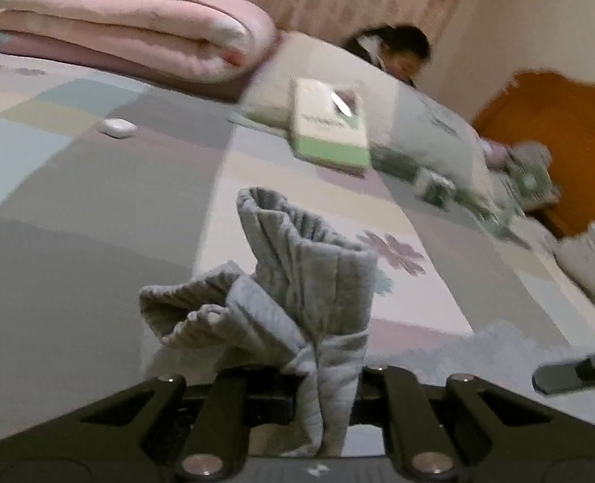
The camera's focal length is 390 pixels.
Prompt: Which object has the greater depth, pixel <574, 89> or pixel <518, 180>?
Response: pixel <574, 89>

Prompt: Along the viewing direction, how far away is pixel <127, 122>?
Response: 58.6 centimeters

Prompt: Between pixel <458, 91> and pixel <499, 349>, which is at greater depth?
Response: pixel <458, 91>

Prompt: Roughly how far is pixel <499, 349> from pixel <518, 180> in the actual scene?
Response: 56.5 centimeters

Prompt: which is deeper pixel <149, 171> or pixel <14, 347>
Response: pixel <149, 171>

